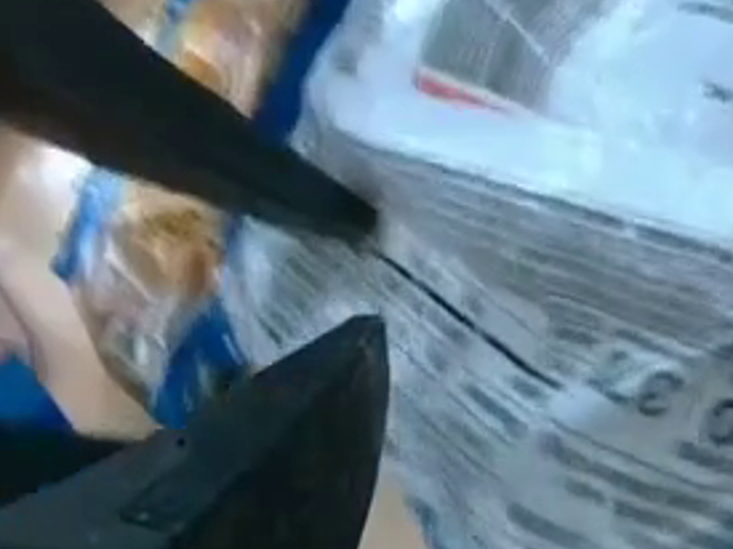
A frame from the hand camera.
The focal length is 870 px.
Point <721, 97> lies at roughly 3.5 inches from the camera.
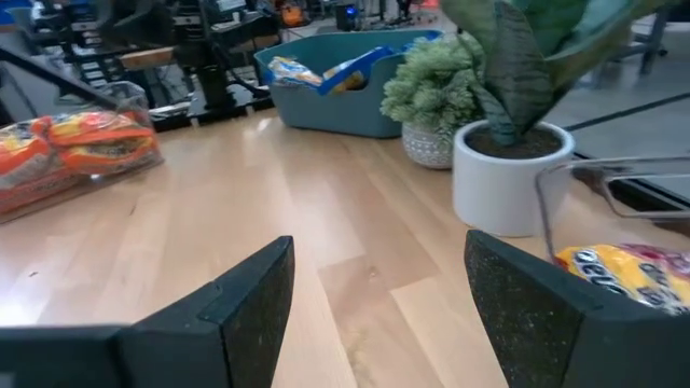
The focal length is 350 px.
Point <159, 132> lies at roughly 26.1 inches from the camera.
